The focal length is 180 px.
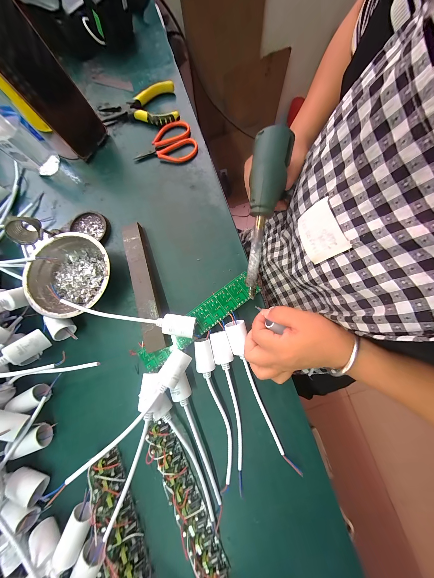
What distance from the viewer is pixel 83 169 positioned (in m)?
0.338

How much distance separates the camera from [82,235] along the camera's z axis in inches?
11.10

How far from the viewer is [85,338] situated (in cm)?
29.2

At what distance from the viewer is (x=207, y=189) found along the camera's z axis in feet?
1.071

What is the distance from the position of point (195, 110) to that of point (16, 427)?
0.952 meters

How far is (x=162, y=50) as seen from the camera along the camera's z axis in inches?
13.49

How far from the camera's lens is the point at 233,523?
0.237m

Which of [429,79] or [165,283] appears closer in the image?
[429,79]

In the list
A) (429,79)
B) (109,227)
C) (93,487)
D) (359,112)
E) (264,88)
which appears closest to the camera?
(429,79)

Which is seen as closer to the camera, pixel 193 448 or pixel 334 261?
pixel 334 261

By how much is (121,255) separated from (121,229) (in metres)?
0.047

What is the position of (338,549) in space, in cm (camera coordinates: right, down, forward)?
(15.6, 33.3, 23.3)

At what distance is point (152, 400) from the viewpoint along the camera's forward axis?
0.731 ft

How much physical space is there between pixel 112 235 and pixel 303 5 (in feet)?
2.795

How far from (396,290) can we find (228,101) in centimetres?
88.7

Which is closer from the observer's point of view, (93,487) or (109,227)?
(93,487)

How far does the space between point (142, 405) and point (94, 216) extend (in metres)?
0.312

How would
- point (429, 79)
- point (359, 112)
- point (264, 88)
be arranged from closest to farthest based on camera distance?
point (429, 79), point (359, 112), point (264, 88)

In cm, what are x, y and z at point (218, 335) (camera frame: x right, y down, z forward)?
(0.3, 6.7, 26.2)

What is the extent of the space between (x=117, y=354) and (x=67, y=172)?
1.140ft

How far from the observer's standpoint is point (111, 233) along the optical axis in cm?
31.9

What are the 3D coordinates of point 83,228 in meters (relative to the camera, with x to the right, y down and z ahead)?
(-0.234, -0.106, 0.321)

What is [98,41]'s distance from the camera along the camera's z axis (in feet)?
1.119
